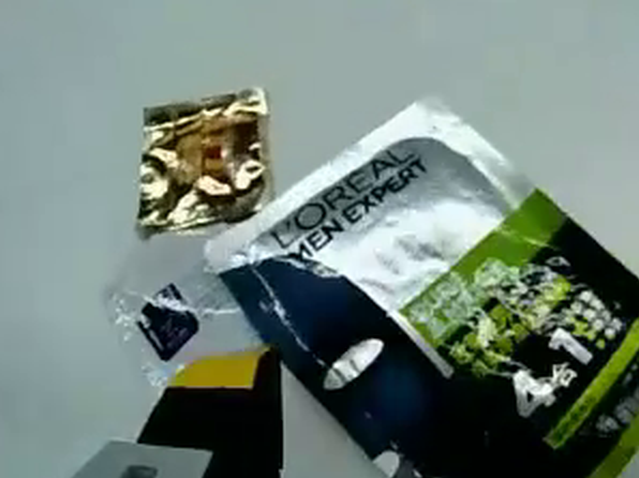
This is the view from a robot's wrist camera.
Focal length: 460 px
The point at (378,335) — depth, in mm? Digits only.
152
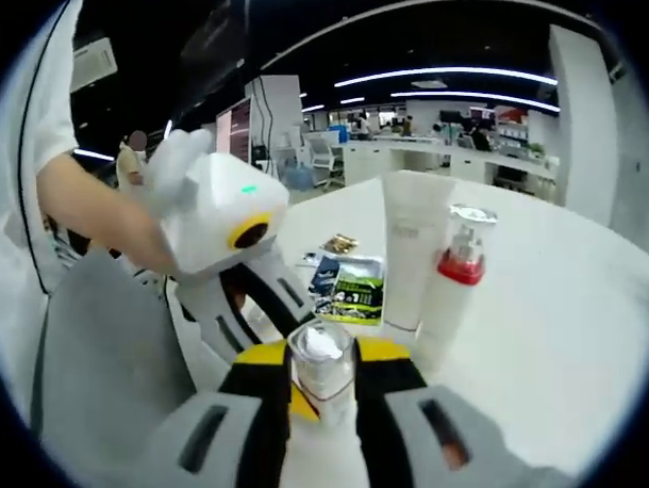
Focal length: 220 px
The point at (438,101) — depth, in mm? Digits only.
4111
